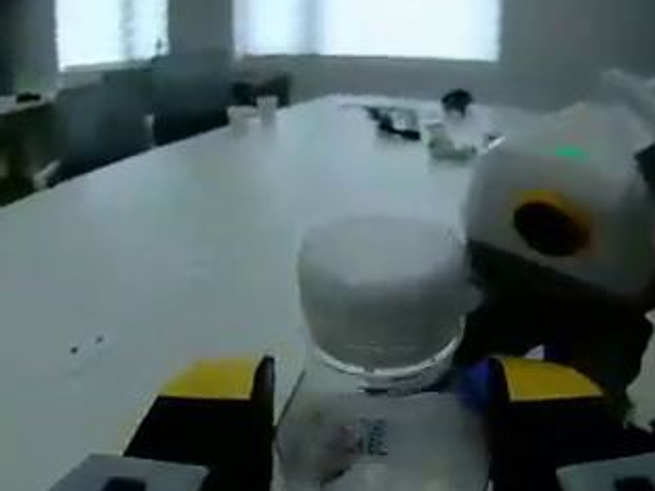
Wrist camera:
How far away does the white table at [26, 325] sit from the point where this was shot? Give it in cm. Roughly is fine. 45 centimetres.
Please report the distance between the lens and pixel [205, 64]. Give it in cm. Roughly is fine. 243 centimetres.
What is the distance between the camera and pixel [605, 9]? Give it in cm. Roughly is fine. 175 centimetres.
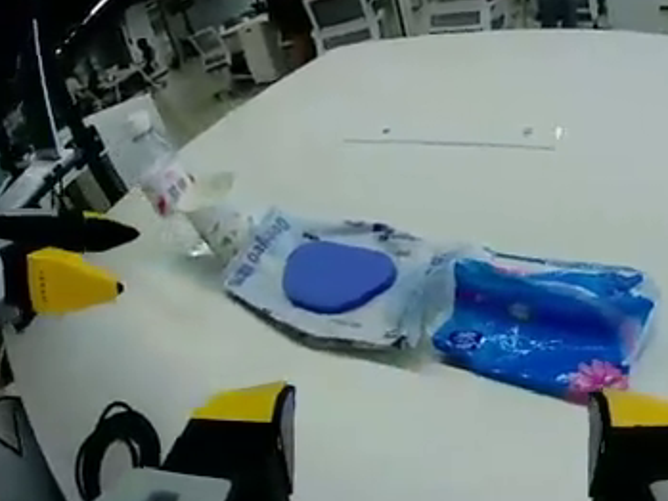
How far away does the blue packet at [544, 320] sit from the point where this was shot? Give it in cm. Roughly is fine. 23 centimetres.
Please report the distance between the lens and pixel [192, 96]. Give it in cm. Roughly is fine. 484 centimetres.
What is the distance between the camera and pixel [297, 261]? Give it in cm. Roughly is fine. 37 centimetres.
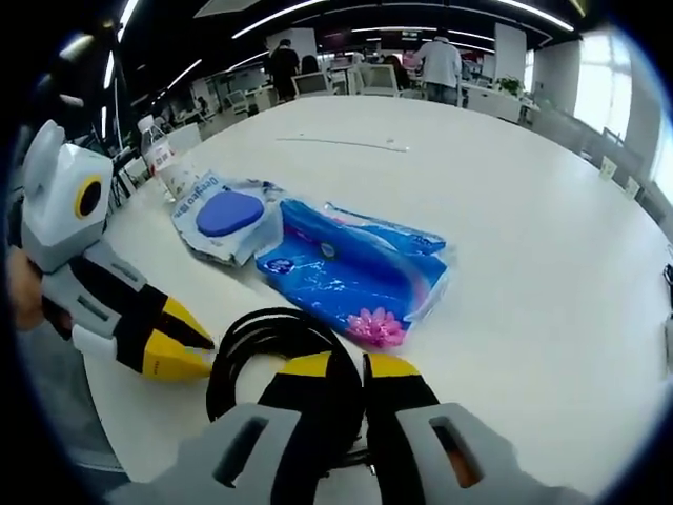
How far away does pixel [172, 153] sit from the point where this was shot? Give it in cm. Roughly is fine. 28 centimetres.
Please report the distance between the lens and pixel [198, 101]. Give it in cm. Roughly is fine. 357 centimetres.
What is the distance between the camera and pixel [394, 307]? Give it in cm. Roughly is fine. 14 centimetres.
